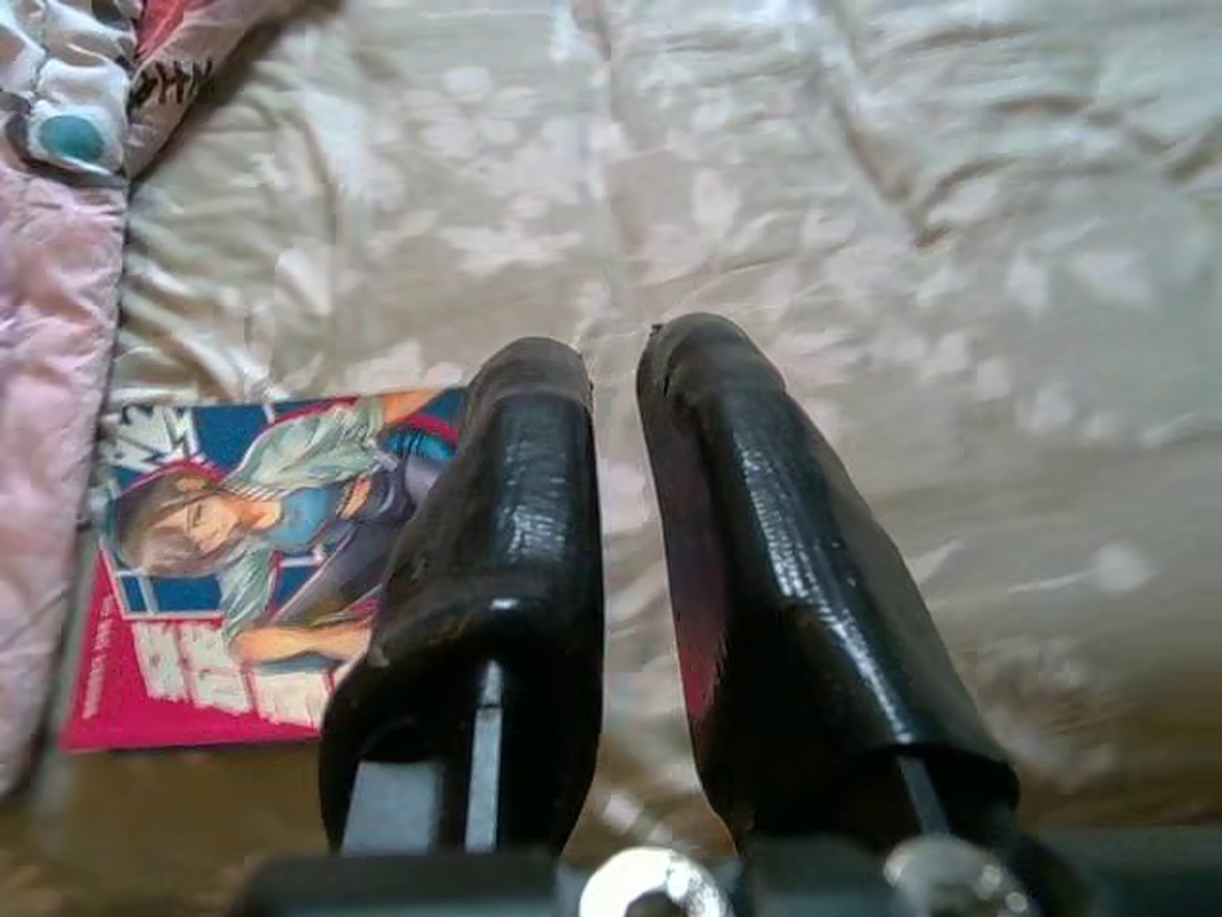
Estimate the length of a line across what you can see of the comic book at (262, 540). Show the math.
Actual size ≈ 14.2 cm
Endpoints: (256, 406), (271, 740)
Size in the image = √((271 − 256)² + (740 − 406)²) = 334 px
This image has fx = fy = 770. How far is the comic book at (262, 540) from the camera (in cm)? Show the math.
Depth = focal length × actual size / size in the image = 770 × 14.2 / 334 = 32.7 cm
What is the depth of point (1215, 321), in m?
0.356
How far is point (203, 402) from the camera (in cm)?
35.2
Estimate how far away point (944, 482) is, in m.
0.331
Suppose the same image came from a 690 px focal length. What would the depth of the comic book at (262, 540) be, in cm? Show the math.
Depth = focal length × actual size / size in the image = 690 × 14.2 / 334 = 29.3 cm
